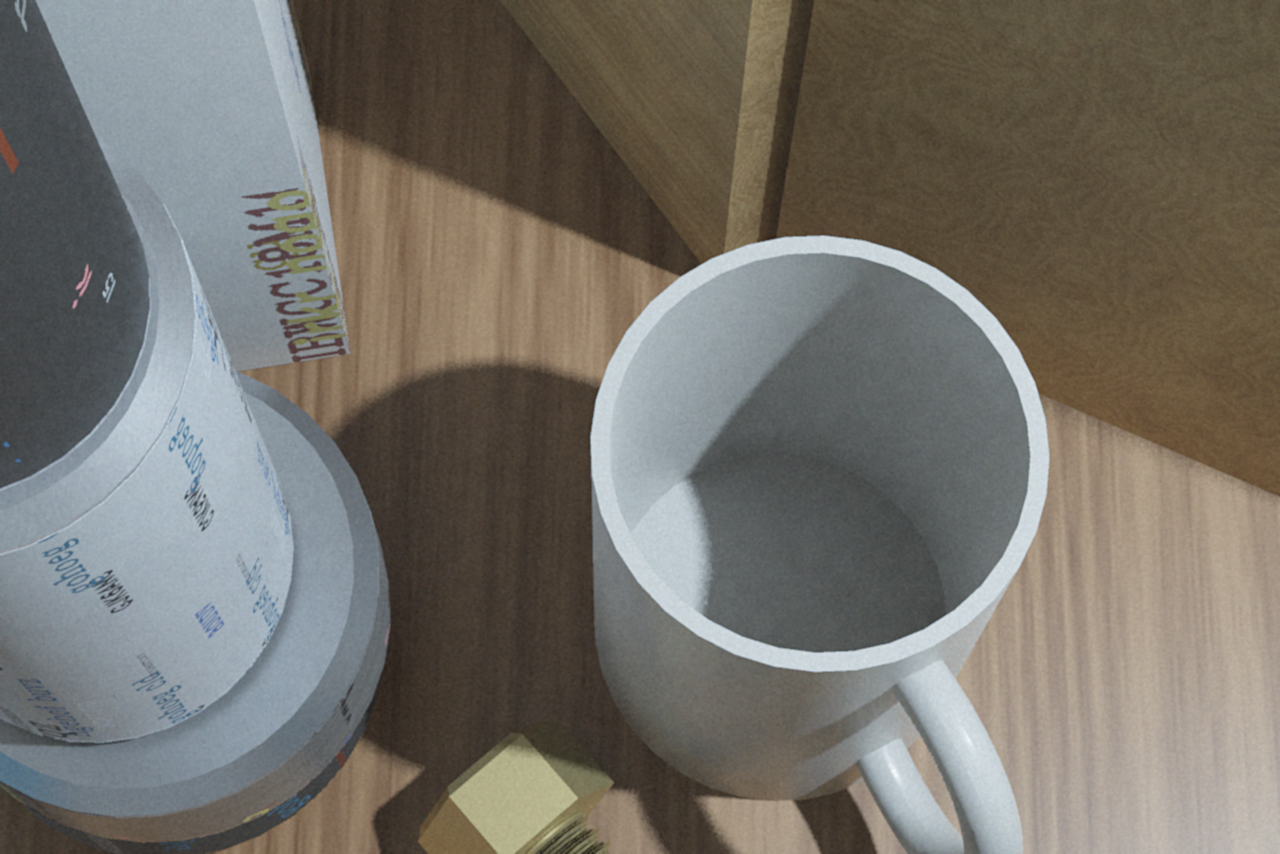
how far is it the mug at 815,527 to pixel 328,422
A. 10.4cm B. 15.7cm
Answer: A. 10.4cm
From where this photo was taken, how far away is pixel 616,321?
A. 13.0cm B. 21.0cm C. 33.8cm D. 54.4cm
Answer: D. 54.4cm
When you look at this picture and think about how far things are from the camera, which would you say is nearer, the mug at 815,527 or pixel 1002,129?
A. pixel 1002,129 B. the mug at 815,527
Answer: A. pixel 1002,129
How far does the camera sit from pixel 396,239?
A. 91.9cm B. 55.0cm
Answer: B. 55.0cm
Give me the direct distance from pixel 1002,129 to pixel 616,321.
A. 22.1cm B. 7.2cm C. 4.1cm D. 12.6cm
Answer: D. 12.6cm
Depth to pixel 328,422, please.
A. 103.8cm B. 27.7cm C. 53.6cm
Answer: C. 53.6cm
